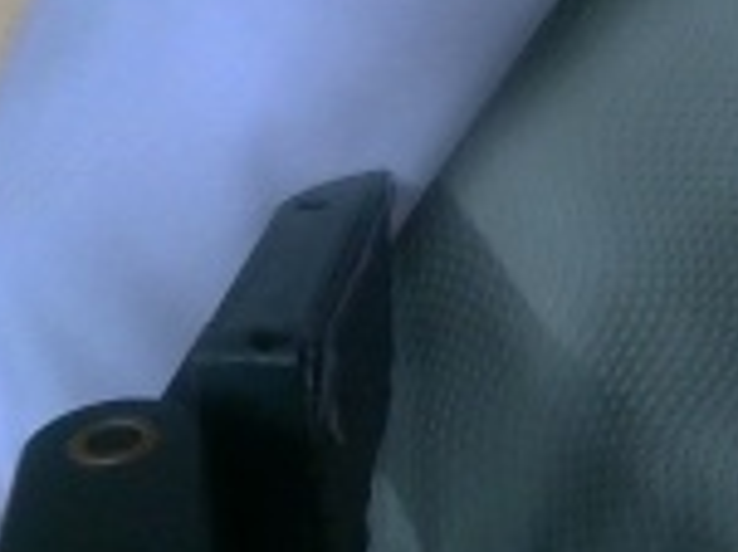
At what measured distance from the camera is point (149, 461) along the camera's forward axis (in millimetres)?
66

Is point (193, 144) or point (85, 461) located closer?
point (85, 461)

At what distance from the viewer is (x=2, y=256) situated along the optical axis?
0.096m

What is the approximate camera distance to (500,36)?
0.290 feet

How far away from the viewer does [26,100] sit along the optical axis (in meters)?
0.099

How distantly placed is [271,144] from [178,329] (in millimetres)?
17

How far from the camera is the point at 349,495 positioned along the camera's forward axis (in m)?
0.077

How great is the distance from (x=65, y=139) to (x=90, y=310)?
1.5 cm

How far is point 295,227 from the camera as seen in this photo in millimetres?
84

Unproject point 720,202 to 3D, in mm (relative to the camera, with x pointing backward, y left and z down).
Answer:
(-96, -33, -7)

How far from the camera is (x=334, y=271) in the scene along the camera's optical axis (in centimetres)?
7.8

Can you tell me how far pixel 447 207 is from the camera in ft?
0.328

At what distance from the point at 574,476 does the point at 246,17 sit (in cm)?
4.8

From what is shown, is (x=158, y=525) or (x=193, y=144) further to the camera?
(x=193, y=144)

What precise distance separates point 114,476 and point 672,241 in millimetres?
54

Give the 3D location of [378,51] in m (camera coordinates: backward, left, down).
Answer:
(-0.086, -0.001, -0.018)

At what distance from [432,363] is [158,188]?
2.9 centimetres

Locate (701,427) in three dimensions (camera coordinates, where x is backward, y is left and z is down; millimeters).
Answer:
(-90, -29, 13)

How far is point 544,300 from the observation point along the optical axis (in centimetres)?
9.6

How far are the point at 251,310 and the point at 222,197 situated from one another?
0.019 meters

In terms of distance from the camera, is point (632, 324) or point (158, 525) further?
point (632, 324)
